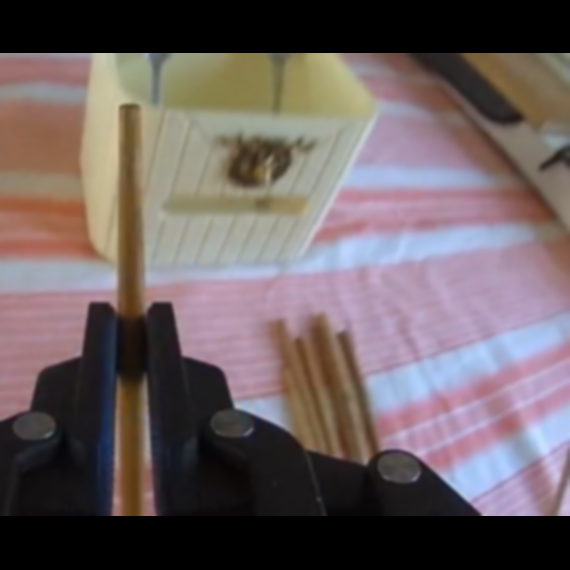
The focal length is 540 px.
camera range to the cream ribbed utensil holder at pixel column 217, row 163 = 0.283 meters
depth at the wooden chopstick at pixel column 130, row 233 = 0.130 meters
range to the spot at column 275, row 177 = 0.305 meters
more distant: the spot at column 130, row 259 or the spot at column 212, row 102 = The spot at column 212, row 102
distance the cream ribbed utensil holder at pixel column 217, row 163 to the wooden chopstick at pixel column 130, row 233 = 0.162 meters
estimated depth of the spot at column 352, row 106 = 0.328 meters
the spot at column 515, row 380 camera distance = 0.398 meters
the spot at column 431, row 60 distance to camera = 0.673 meters
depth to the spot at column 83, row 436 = 0.078 meters
